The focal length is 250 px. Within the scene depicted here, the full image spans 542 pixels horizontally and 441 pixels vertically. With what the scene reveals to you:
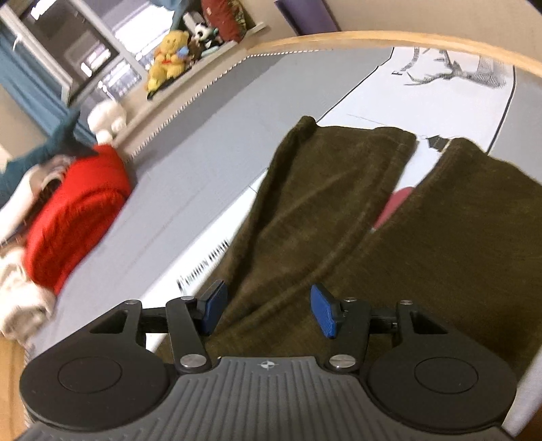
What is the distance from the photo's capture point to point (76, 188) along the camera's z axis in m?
0.684

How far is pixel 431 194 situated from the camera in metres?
0.238

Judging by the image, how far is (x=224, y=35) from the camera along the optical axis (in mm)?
1081

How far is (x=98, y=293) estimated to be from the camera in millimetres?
596

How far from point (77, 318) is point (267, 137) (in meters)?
0.787

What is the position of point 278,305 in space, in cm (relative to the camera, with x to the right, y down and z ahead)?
(1.2, 8.7, 28.4)

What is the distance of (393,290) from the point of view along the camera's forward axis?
23.0cm

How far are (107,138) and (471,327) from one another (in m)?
1.501

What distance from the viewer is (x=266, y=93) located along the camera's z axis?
700 millimetres

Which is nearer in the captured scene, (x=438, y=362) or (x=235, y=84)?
(x=438, y=362)

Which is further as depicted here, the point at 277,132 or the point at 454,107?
the point at 277,132

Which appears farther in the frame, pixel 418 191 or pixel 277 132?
pixel 277 132

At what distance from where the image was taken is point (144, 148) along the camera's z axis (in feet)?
3.718

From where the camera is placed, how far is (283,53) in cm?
88.4

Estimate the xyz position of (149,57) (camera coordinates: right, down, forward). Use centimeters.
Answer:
(-97.1, -139.8, 154.3)

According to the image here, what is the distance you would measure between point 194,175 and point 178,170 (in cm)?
11.5

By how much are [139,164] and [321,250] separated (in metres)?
1.012

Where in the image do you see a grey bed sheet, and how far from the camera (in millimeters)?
[203,163], 641 millimeters
